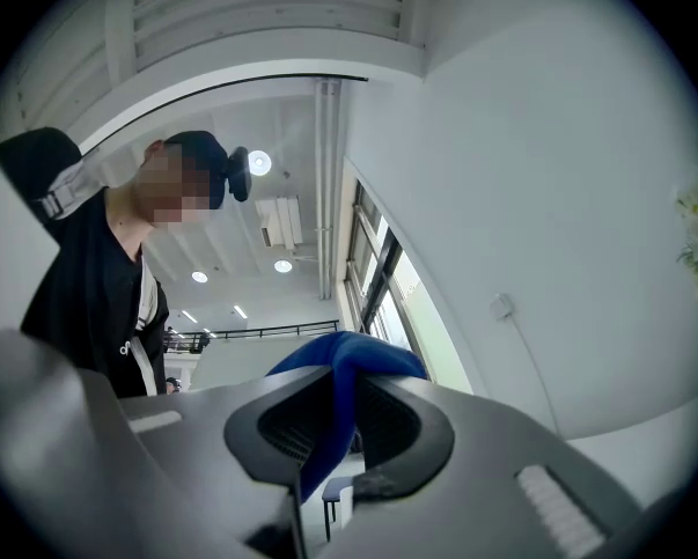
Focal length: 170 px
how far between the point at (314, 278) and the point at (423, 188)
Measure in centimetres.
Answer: 548.6 centimetres
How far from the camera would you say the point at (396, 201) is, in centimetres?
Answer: 132.8 centimetres
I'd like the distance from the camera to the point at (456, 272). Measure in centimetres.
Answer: 81.8 centimetres
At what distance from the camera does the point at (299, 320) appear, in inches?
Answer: 227.5 inches
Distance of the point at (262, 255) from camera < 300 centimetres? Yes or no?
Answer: No
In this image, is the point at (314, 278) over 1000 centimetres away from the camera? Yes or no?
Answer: No
